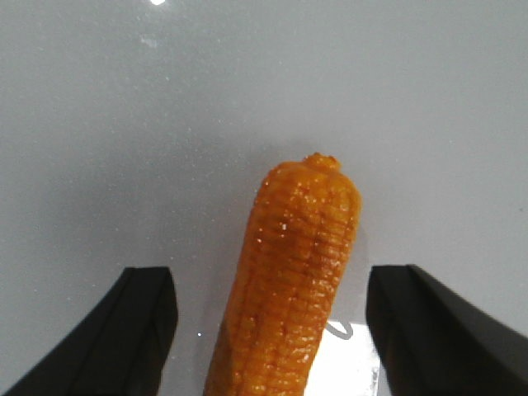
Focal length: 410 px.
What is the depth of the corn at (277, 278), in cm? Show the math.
True size ≈ 3.8 cm
Edge pixels: (237, 267), (334, 294)
Size in pixels = sqrt((334 - 237)^2 + (294 - 267)^2) = 101 px
Depth = focal length * true size / size in pixels = 410 * 3.8 / 101 = 15.4 cm
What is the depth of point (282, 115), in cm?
19.5
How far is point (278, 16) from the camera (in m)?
0.20
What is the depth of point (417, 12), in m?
0.20
